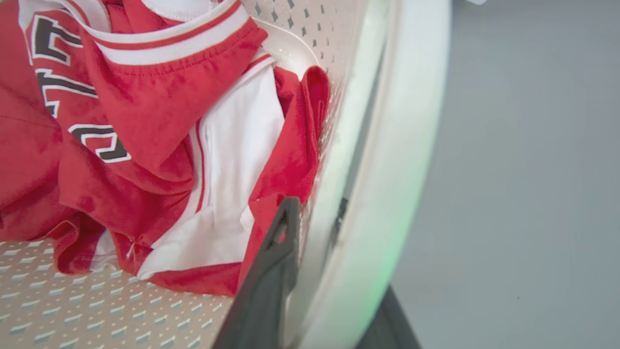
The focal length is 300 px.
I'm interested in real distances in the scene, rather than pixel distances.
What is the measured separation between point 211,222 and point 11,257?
12.1 centimetres

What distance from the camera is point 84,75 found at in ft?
0.568

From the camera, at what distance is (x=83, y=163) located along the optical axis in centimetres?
16.9

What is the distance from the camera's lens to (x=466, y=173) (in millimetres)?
301

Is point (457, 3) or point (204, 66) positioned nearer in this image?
point (204, 66)

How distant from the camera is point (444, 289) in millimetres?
282

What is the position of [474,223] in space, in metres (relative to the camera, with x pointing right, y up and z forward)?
(0.163, -0.049, 0.296)

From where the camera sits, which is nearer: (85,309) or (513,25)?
(85,309)

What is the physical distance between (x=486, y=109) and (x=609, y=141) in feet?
0.434

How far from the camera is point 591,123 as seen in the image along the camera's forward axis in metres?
0.300

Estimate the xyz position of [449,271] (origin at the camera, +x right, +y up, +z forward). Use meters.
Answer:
(0.136, -0.095, 0.287)

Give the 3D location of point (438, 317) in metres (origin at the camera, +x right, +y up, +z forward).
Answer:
(0.119, -0.133, 0.271)

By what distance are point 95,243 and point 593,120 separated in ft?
1.503

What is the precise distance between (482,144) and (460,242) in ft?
0.334

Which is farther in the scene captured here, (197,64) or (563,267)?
(563,267)

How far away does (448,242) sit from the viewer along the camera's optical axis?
294 mm

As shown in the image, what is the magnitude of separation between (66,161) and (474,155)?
33.4 cm

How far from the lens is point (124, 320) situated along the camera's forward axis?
0.508ft

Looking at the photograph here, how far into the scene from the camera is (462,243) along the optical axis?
29.3 centimetres

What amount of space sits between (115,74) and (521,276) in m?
0.371

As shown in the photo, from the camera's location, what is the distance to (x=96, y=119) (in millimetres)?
170
